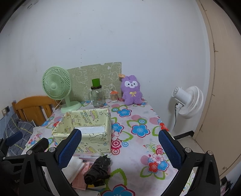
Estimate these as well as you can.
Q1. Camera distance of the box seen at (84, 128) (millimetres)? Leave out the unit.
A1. 396

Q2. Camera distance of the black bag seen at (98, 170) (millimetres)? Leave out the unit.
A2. 173

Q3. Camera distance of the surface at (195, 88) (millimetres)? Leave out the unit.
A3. 567

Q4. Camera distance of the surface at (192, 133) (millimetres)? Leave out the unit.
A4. 1055

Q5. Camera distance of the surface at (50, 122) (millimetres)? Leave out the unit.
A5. 466

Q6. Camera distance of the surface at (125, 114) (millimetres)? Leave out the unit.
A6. 511

